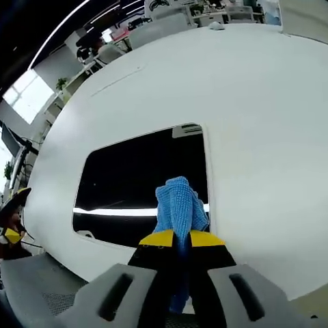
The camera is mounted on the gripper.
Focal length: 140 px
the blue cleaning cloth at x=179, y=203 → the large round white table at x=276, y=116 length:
17.3 cm
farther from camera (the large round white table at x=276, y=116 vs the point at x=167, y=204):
the large round white table at x=276, y=116
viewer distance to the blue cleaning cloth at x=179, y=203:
10.6 cm
